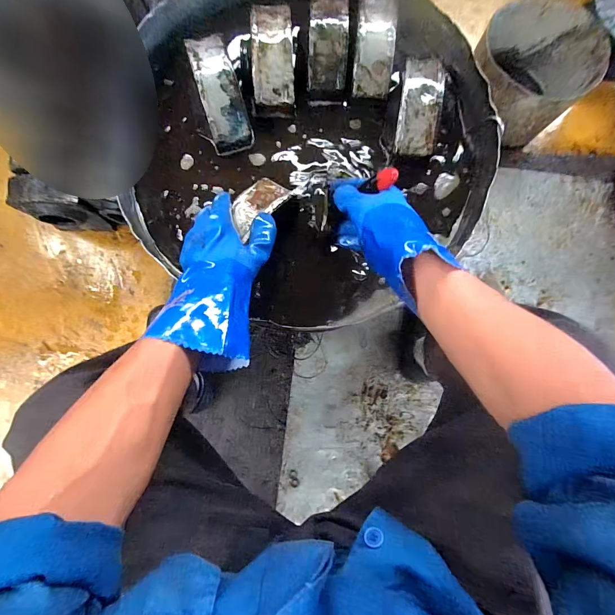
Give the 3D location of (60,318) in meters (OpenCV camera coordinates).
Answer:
(-0.614, 0.027, 0.799)

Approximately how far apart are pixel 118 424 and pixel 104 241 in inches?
28.47

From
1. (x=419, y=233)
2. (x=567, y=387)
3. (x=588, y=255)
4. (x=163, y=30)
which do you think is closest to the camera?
(x=567, y=387)

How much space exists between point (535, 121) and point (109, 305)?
1138mm

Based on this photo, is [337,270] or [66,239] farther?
[66,239]

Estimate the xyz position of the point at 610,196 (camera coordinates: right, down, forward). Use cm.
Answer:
(80.0, -29.4, 89.1)

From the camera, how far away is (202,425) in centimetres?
78.3

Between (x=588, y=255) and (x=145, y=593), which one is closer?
(x=145, y=593)

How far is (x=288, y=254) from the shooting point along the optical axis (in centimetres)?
52.0

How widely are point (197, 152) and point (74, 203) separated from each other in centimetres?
35.9

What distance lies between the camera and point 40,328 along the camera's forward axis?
0.785 m

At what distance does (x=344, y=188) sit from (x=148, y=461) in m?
0.388

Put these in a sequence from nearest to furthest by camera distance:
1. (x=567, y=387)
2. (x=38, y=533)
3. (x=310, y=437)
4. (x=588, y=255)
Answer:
1. (x=38, y=533)
2. (x=567, y=387)
3. (x=310, y=437)
4. (x=588, y=255)

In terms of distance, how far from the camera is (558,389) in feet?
0.854

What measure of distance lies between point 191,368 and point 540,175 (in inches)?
37.53

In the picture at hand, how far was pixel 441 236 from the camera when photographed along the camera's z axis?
1.759 ft

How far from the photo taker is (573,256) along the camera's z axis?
876 millimetres

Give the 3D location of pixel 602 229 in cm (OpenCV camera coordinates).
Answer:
(78.4, -20.7, 89.7)

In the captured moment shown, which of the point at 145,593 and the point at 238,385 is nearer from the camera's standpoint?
the point at 145,593

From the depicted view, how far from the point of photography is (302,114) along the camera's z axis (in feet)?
1.783

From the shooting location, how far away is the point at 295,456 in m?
0.785

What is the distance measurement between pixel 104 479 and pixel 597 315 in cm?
111.0

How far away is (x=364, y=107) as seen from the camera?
1.736ft
